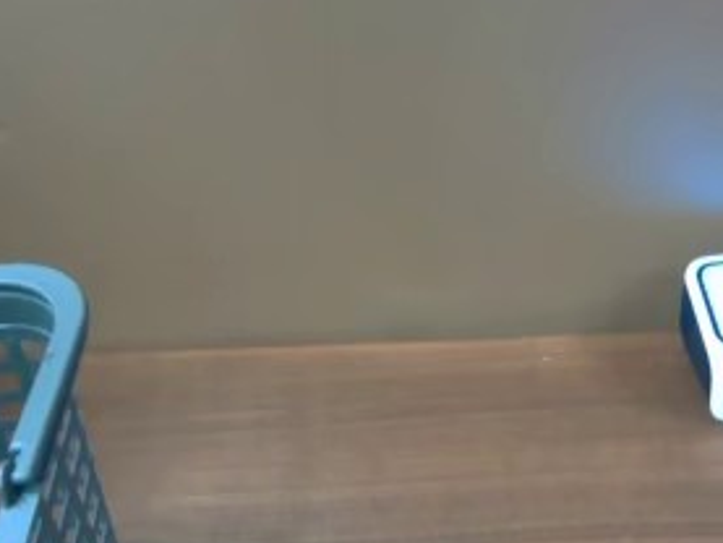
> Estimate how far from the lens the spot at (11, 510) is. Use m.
Roughly 0.344 m
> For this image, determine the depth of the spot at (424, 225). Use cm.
Roughly 76.1 cm
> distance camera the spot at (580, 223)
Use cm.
Roughly 74.7 cm
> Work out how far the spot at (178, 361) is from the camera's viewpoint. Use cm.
Roughly 84.0 cm
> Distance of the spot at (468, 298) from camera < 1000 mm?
Yes
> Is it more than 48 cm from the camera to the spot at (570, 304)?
Yes
